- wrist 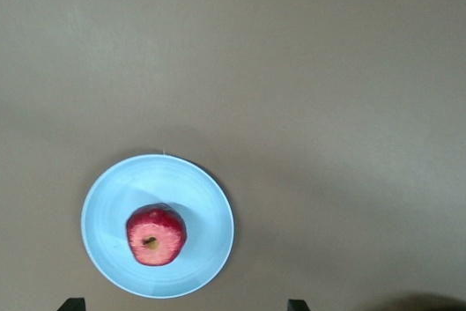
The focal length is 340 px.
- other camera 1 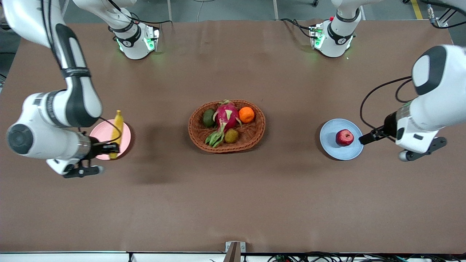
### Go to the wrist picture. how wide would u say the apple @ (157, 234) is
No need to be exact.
7 centimetres.

